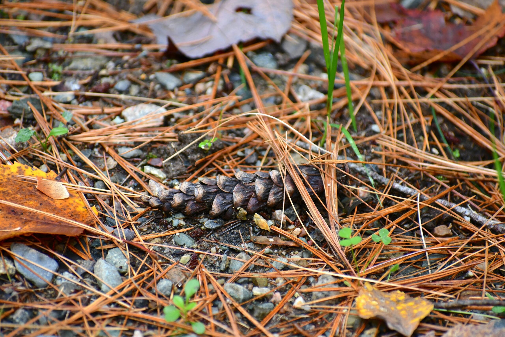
Prompt: How wide must the gripper open to fit around the small brown leaf fragment at x=52, y=189? [centimeters]
Response: 1.1

Prompt: From the camera, how far is the small green sprout at x=31, y=133? [centimeters]
Response: 29.6

Prompt: Quick question, how long is the small brown leaf fragment at x=52, y=189? [centimeters]
Response: 2.2

Prompt: Among the pine cone at x=235, y=193 and the small green sprout at x=31, y=133, which one is larger lengthwise?
Response: pine cone

Prompt: Roughly how long would you say the small rock at x=35, y=268 is? [centimeters]
Response: 3.1

